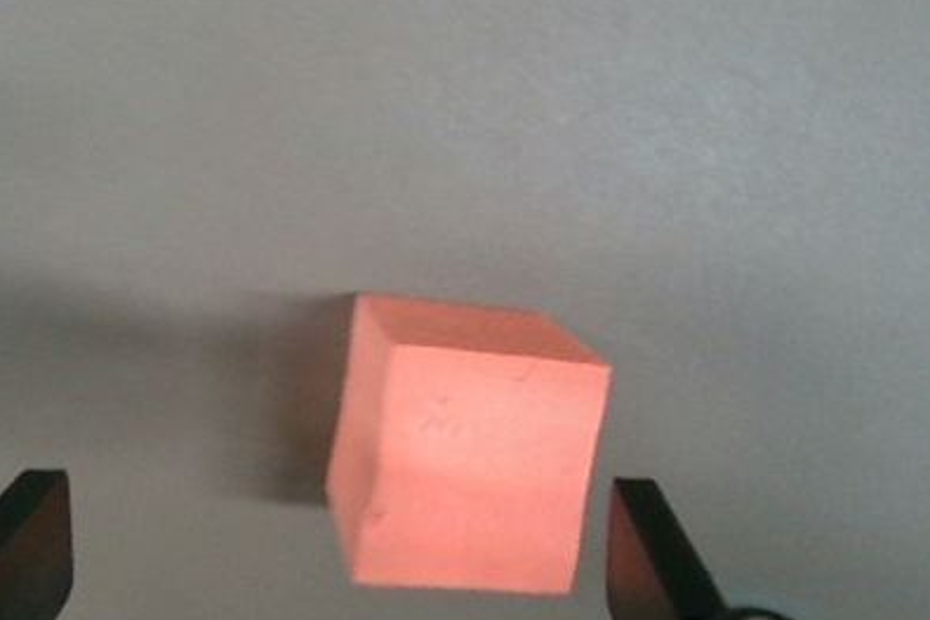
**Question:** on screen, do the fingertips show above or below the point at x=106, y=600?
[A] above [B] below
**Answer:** A

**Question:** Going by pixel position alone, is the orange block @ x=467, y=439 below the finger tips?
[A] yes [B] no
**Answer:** B

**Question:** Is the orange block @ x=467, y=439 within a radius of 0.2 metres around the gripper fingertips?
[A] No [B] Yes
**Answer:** B

